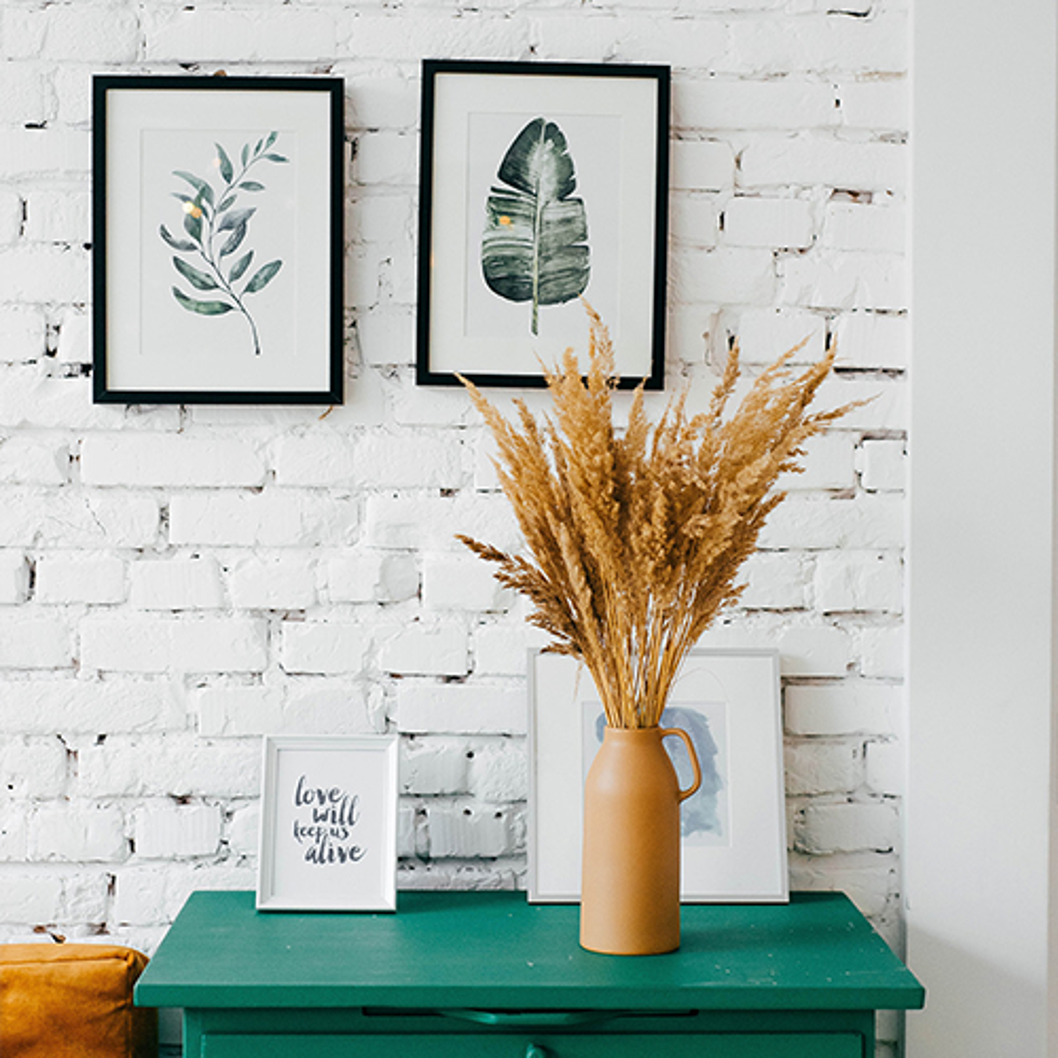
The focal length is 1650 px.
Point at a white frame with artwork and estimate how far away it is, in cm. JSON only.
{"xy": [724, 756], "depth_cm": 205.9}
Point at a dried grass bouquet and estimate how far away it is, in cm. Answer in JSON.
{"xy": [642, 513], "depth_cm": 178.1}
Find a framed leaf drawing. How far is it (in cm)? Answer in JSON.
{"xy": [540, 216], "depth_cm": 208.9}
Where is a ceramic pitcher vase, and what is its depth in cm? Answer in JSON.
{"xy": [633, 843], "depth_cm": 184.0}
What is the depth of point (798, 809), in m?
2.107
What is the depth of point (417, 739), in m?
2.106
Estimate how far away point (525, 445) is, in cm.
180.4
